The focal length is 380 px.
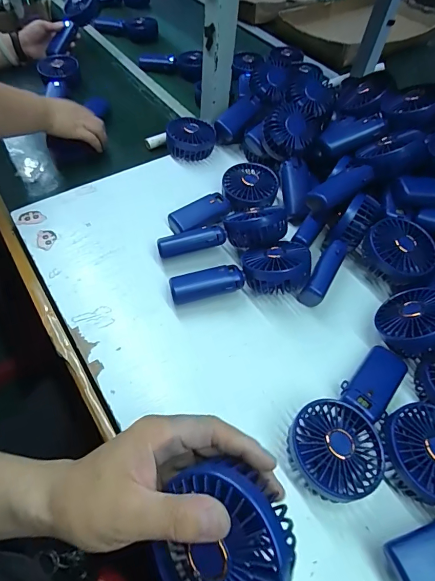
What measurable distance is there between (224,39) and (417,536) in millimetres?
668

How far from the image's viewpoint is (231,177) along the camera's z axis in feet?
1.937

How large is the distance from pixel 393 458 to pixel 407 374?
0.353 feet

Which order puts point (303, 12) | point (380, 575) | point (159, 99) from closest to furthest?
1. point (380, 575)
2. point (159, 99)
3. point (303, 12)

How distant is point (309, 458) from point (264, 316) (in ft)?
0.569

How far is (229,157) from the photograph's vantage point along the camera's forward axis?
70.3 centimetres

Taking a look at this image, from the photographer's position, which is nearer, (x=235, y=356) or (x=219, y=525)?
(x=219, y=525)

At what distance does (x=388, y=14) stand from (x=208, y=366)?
2.813ft

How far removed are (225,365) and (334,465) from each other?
0.149 m

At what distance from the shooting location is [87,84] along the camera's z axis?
800 mm

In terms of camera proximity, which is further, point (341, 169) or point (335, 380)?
point (341, 169)

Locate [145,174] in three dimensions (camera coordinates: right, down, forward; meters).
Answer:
(-0.125, -0.202, 0.642)

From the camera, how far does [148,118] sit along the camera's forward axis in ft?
2.563

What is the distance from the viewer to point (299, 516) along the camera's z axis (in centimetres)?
37.8

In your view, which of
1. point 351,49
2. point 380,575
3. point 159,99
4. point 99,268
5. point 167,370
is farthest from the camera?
point 351,49

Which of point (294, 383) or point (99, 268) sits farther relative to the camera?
point (99, 268)

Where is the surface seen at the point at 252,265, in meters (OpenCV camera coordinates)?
(0.044, -0.033, 0.478)

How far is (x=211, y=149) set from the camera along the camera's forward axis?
67.2cm

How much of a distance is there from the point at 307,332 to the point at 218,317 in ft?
0.374

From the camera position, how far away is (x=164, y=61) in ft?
3.012

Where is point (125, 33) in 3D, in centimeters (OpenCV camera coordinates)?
(-27.4, -76.5, 106.2)

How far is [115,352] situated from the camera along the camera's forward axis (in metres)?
0.450

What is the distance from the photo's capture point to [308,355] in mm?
466
